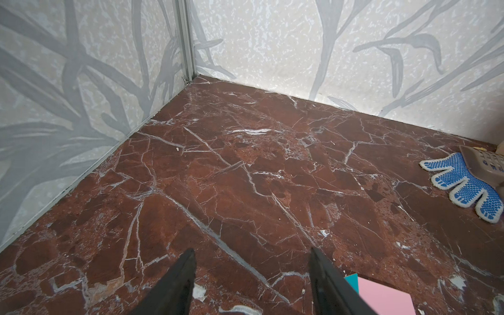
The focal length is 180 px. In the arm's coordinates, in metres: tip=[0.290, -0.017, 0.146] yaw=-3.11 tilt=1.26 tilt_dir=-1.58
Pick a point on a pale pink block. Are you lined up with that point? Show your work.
Pale pink block: pixel (389, 301)
Going straight down, the gripper lands at: (234, 304)
Gap right in the image: about 0.173 m
Gap up in the image: about 0.001 m
Image right, in the arm's axes = (cos(yaw), sin(yaw)) = (cos(-3.11), sin(-3.11)) = (-1.000, -0.032)
Image up, in the arm's axes = (-sin(yaw), cos(yaw)) = (0.032, -1.000)
Move = gap right * image right + gap up * image up = 0.173 * (-1.000, -0.032) + 0.001 * (0.032, -1.000) = (-0.173, -0.007) m
Goal = tip + move = (0.290, -0.017) + (-0.173, -0.007) = (0.117, -0.024) m
Length of the move = sqrt((-0.173)^2 + (-0.007)^2) = 0.173 m
Lined up (within 0.02 m)? 0.173 >= 0.02, so no
